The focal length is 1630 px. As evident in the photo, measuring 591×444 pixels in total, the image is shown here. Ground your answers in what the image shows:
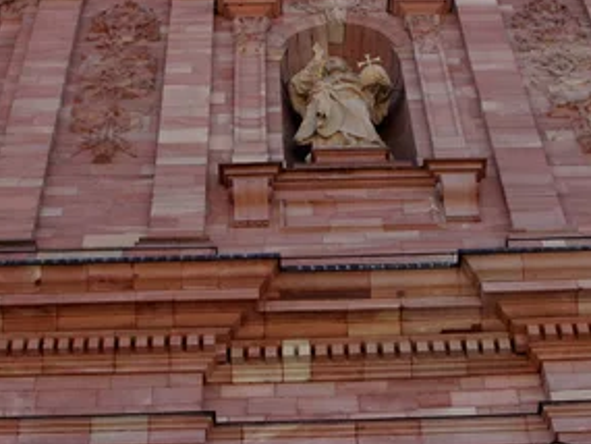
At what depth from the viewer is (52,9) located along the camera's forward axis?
57.8 feet

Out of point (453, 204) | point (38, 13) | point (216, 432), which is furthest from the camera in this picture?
point (38, 13)

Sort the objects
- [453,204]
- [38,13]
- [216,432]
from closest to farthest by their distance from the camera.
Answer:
[216,432] < [453,204] < [38,13]

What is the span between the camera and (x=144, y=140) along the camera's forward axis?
51.0 feet

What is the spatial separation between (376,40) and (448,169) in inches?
134

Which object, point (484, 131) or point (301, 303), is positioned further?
point (484, 131)

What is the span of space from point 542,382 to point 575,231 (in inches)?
83.0

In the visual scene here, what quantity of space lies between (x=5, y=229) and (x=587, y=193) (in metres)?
5.22

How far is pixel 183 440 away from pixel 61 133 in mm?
4717

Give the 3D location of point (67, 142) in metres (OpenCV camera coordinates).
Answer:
(-2.17, -0.76, 15.54)

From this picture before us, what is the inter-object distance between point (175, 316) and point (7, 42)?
5.83 m

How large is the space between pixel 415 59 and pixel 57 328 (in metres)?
5.87

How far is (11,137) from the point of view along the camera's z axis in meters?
15.4

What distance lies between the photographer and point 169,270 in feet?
42.4

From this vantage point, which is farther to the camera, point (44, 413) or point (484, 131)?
point (484, 131)

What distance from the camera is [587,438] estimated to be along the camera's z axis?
11.8 meters

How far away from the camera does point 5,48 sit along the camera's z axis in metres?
17.3

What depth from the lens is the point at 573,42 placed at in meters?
17.2

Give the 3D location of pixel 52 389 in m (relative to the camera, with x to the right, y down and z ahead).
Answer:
(-1.84, 1.26, 12.37)

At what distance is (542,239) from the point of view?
13.9 meters

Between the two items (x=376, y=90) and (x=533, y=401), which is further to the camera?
(x=376, y=90)

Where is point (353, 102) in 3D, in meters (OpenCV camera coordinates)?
(0.58, -1.20, 16.37)

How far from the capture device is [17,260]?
13286 millimetres
